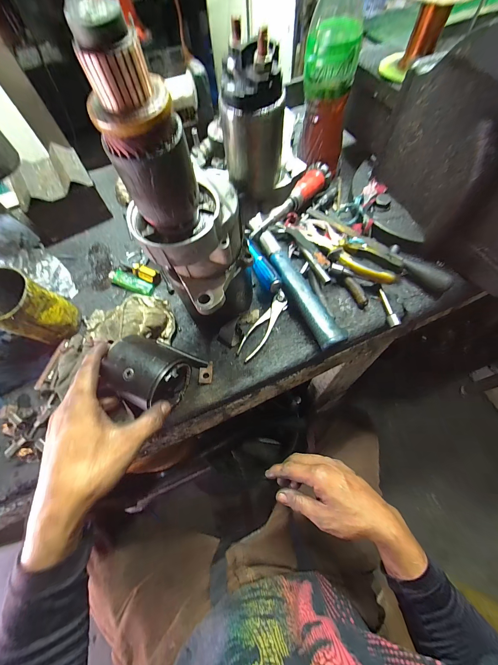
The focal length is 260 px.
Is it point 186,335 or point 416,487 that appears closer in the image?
point 186,335

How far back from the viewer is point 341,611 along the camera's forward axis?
0.36 m

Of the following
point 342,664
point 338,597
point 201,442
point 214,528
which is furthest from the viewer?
point 214,528

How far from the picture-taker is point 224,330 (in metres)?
0.39

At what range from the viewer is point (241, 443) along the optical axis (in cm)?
79.5

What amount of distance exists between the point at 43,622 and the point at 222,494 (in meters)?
0.90

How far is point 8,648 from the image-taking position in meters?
0.20

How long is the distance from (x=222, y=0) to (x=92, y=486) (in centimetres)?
118.9

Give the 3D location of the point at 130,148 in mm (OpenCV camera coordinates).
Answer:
(-71, -111, 157)

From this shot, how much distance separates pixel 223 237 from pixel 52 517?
0.28 meters

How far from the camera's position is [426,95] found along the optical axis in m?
0.34

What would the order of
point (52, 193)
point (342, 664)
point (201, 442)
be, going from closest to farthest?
point (342, 664), point (52, 193), point (201, 442)

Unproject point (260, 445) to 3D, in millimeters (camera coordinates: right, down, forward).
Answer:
(37, 352, 813)

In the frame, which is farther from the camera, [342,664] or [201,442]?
[201,442]

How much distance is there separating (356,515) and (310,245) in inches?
14.49

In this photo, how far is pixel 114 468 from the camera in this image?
24.2cm

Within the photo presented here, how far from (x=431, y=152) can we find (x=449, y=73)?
0.256 feet

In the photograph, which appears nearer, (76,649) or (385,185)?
(76,649)

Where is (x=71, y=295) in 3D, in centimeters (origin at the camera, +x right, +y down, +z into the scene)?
(-30.3, -6.3, 44.6)

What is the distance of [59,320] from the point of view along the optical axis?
1.255 ft

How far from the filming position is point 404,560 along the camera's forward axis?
0.966ft

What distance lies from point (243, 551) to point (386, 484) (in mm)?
880

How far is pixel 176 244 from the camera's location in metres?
0.21
